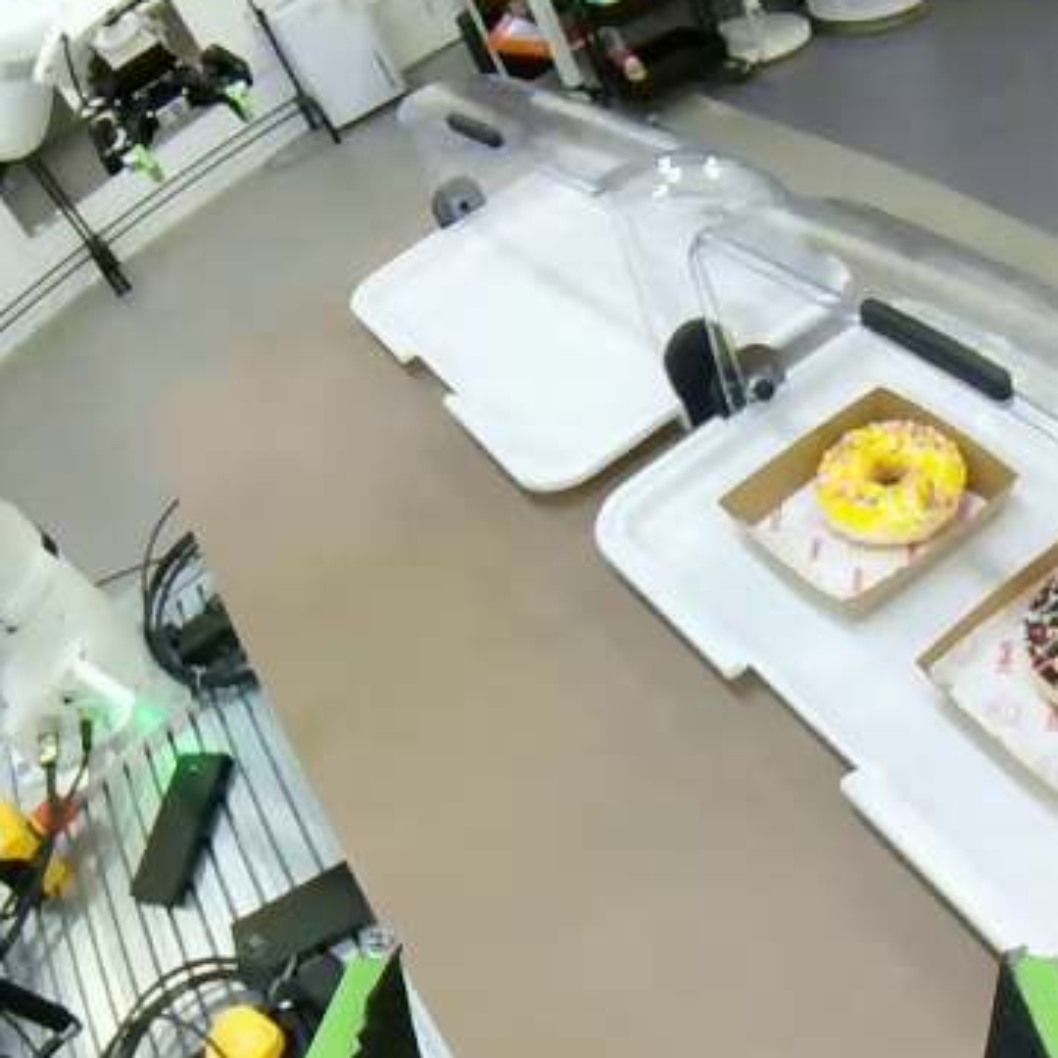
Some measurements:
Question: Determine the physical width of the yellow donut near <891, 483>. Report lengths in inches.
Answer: 3.6 in

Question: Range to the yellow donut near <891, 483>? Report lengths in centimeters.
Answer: Estimated at 64.6 cm.

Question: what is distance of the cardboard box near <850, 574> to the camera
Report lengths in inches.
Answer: About 24.7 in.

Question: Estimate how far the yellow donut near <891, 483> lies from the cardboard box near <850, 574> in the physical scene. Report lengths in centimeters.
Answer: 7.0 cm or so.

